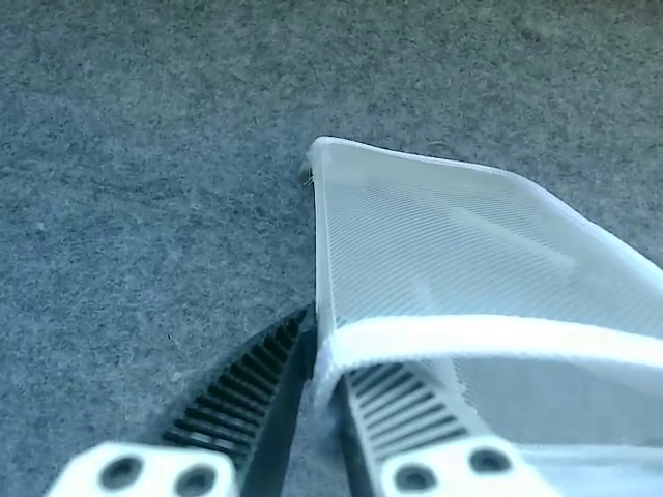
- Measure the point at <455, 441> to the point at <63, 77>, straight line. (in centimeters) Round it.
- 34 cm.
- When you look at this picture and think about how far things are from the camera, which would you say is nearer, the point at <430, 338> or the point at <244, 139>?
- The point at <430, 338>.
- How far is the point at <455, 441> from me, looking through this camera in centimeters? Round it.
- 8 cm.
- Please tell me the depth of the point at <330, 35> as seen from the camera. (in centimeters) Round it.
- 33 cm.
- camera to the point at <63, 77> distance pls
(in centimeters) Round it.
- 31 cm.
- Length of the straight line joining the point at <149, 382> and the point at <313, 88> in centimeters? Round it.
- 21 cm.
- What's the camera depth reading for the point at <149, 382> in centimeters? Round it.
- 26 cm.
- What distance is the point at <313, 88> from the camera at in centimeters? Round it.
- 32 cm.
